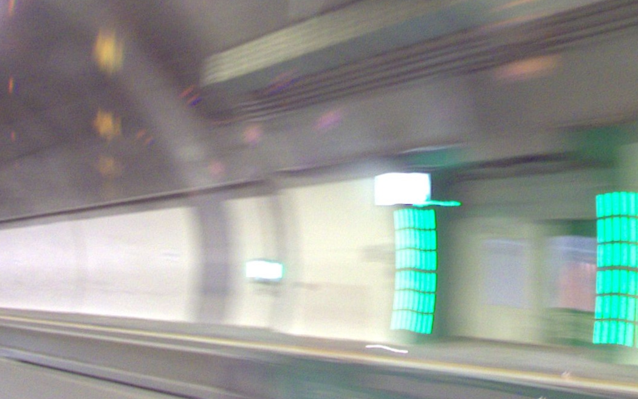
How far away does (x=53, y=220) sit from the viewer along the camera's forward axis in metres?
20.6

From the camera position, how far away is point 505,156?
9512mm

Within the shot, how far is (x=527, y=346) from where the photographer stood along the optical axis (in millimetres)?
10000

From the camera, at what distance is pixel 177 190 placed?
51.5 feet

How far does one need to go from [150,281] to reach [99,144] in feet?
12.7

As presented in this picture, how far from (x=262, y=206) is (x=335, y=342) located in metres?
4.14

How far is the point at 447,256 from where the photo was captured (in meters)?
10.8

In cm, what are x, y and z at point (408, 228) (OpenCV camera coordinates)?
(159, 50, 1079)

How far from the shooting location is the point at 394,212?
10984 mm

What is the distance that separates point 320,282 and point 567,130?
18.1ft

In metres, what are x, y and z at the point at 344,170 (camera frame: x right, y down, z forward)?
(0.48, -0.51, 11.54)

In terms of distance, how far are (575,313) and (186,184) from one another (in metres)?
9.66

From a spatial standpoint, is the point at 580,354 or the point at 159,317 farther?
the point at 159,317

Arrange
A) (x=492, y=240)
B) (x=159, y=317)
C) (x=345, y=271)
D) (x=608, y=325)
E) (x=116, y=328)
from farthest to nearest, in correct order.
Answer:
(x=159, y=317)
(x=116, y=328)
(x=345, y=271)
(x=492, y=240)
(x=608, y=325)

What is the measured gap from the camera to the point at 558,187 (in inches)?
403

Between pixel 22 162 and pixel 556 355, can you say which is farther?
pixel 22 162

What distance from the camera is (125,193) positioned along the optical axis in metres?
17.2

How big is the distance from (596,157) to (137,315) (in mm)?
12632

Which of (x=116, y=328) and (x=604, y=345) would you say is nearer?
(x=604, y=345)

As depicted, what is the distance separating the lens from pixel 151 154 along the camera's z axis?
1569 centimetres

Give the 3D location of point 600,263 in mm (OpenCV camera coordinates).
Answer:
(4530, 1010, 9671)

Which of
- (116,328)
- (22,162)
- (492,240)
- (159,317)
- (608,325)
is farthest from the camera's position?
(22,162)

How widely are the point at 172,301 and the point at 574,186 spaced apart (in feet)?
34.5
